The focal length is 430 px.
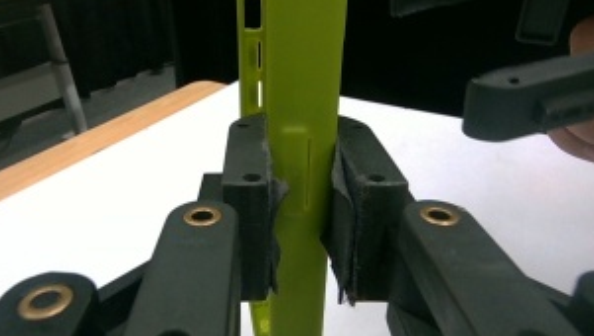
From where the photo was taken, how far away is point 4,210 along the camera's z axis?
1.220ft

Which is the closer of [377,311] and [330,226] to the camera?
[330,226]

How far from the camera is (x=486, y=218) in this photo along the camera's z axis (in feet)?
1.18

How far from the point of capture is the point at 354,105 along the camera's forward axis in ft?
1.82

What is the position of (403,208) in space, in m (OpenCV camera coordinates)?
(0.020, 0.008, 0.083)

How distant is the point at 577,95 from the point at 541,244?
23.8 cm

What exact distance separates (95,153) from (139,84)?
2.11 m

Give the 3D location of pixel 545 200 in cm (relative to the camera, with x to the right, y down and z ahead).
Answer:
(21.2, 2.8, 38.0)

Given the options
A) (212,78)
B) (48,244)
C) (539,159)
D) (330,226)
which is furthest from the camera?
(212,78)

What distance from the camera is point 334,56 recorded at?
0.261ft

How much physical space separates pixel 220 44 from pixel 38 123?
4.054 feet

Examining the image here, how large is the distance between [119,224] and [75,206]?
0.185ft

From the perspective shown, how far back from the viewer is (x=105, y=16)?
7.123 feet

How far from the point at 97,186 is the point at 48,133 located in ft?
6.06

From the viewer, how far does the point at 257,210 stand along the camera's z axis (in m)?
0.08

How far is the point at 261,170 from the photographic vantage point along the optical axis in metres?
0.08

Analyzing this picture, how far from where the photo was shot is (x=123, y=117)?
58.2 cm

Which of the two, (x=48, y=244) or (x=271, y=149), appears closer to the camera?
(x=271, y=149)

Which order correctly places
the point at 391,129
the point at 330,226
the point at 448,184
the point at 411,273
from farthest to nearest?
the point at 391,129, the point at 448,184, the point at 330,226, the point at 411,273

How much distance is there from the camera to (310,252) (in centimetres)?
10.1

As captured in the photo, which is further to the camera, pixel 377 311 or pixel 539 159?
pixel 539 159

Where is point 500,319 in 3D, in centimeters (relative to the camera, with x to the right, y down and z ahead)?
(2.5, 1.9, 5.5)

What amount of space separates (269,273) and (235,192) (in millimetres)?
19
